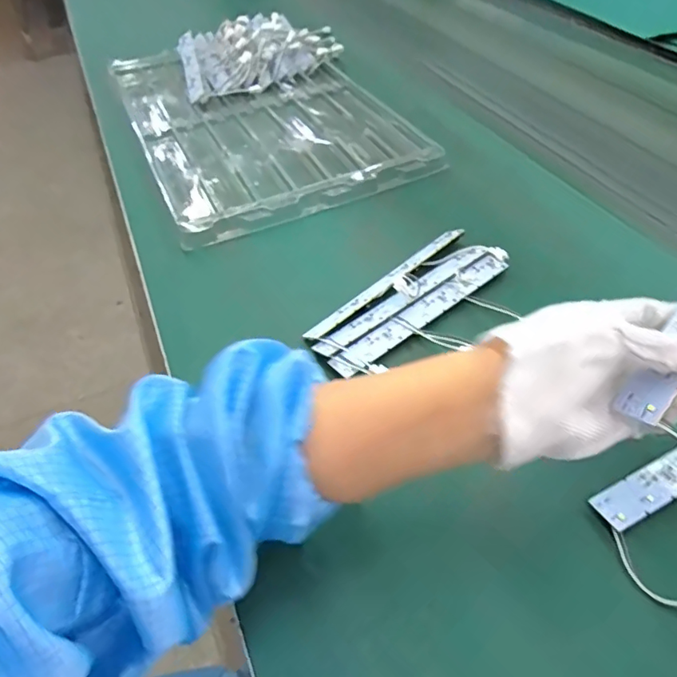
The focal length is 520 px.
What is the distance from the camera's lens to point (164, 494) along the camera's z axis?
24.3 centimetres

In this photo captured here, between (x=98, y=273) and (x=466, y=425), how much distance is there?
1.510m

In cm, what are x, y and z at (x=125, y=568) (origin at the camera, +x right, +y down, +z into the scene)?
(-9.0, 9.8, 22.0)

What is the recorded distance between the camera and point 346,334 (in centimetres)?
43.2

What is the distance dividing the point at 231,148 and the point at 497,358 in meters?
0.509

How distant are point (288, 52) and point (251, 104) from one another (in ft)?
0.451

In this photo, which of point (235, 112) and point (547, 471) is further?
point (235, 112)

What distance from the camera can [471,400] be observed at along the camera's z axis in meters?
0.258

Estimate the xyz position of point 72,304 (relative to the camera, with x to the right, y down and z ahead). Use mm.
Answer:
(-766, -98, 1490)

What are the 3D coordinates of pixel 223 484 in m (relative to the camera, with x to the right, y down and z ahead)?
(-0.056, 0.071, 0.253)

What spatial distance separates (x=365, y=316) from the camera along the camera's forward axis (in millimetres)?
447

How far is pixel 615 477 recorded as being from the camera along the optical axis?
0.338 m

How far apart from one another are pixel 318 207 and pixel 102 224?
4.148 ft

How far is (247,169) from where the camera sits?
623 mm

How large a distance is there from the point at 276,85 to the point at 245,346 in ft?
2.024

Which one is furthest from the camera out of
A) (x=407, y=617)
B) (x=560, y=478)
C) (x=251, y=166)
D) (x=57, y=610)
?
(x=251, y=166)

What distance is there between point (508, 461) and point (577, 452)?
0.140 feet

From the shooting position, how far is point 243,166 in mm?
628

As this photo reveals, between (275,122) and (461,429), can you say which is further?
(275,122)

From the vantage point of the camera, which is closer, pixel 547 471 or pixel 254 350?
pixel 254 350

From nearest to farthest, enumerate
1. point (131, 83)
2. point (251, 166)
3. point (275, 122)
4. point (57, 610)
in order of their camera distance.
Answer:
point (57, 610), point (251, 166), point (275, 122), point (131, 83)

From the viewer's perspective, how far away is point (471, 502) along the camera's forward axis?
32.6 cm

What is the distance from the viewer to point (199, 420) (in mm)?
260
